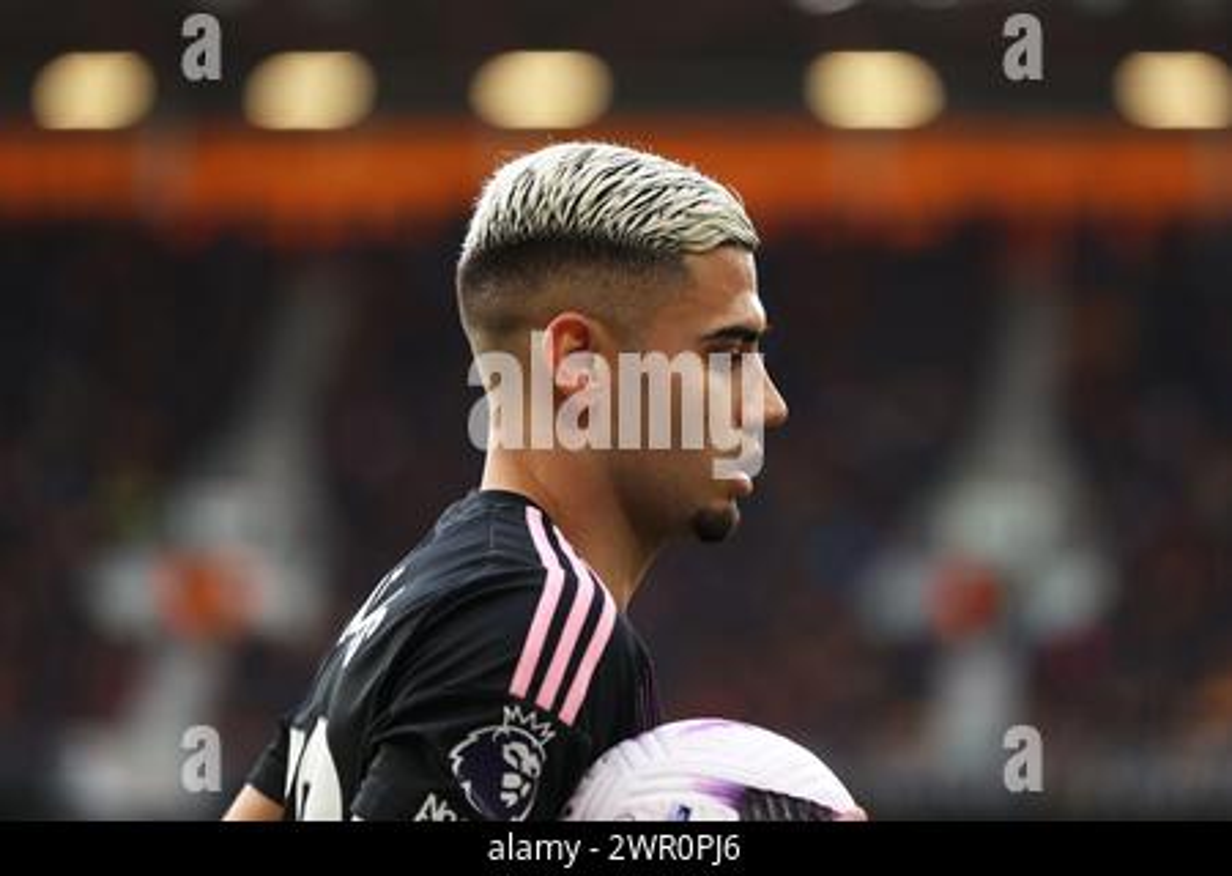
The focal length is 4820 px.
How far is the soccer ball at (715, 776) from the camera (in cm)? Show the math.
Edges: (563, 813), (864, 811)
Real size ≈ 28.7 cm
Apparent size = sqrt((864 - 563)^2 + (813 - 811)^2) = 301 px
Distance from the camera = focal length * real size / apparent size = 4820 * 28.7 / 301 = 459.6 cm
